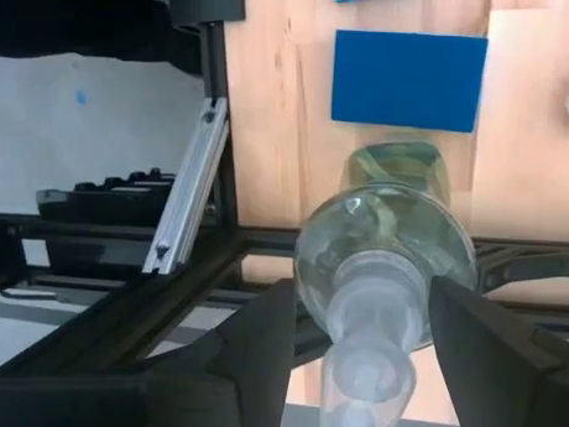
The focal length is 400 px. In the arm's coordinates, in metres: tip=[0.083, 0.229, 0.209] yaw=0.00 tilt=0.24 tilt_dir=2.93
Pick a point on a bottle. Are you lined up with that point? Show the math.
Bottle: pixel (382, 237)
Going straight down, the gripper lands at: (367, 293)
Offset right in the picture: about 0.001 m
Offset up in the picture: about 0.007 m
Picture right, in the arm's axes = (cos(yaw), sin(yaw)) = (cos(0.00), sin(0.00)) = (1.000, 0.000)
Picture up, in the arm's axes = (-sin(yaw), cos(yaw)) = (0.000, 1.000)
Move = offset right * picture right + offset up * picture up = 0.001 * (1.000, 0.000) + 0.007 * (0.000, 1.000) = (0.001, 0.007) m
Target = tip + move = (0.083, 0.229) + (0.001, 0.007) = (0.084, 0.236) m
Distance to move = sqrt(0.001^2 + 0.007^2) = 0.007 m
Lined up (within 0.02 m)? 0.007 < 0.02, so yes
